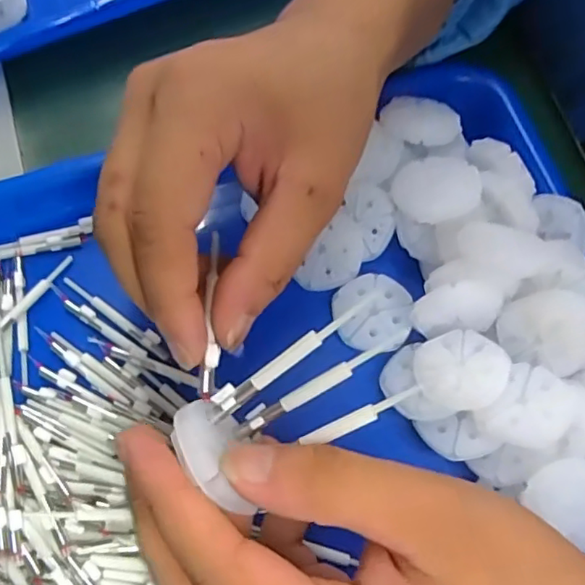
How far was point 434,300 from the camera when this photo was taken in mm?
269

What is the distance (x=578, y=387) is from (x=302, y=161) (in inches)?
6.13

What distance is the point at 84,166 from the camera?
0.277m

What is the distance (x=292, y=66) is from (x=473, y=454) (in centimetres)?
17.4

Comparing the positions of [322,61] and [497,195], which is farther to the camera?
[497,195]

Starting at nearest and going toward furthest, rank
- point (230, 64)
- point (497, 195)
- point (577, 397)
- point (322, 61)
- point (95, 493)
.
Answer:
point (230, 64) → point (322, 61) → point (95, 493) → point (577, 397) → point (497, 195)

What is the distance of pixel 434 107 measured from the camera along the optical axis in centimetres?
30.9

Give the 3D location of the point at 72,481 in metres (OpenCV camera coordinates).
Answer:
(-0.096, 0.083, 0.233)

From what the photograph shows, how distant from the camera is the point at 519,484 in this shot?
0.827 feet

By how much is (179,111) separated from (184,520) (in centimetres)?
11.6

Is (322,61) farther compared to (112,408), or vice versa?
(112,408)

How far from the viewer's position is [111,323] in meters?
0.268

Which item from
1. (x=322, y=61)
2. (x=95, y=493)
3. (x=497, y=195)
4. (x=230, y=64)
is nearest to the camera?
(x=230, y=64)

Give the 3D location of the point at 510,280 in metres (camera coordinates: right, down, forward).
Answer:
(0.093, -0.003, 0.273)

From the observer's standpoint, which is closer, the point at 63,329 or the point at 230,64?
the point at 230,64

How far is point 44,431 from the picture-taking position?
0.239m

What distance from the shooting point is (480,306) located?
272 mm

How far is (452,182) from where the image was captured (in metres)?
0.287

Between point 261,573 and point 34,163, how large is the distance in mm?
255

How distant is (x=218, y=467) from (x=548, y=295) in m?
0.176

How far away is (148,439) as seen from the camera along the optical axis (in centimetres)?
16.4

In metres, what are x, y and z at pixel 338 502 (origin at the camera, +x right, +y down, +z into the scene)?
(0.011, 0.058, 0.157)

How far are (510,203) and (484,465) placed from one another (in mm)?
119
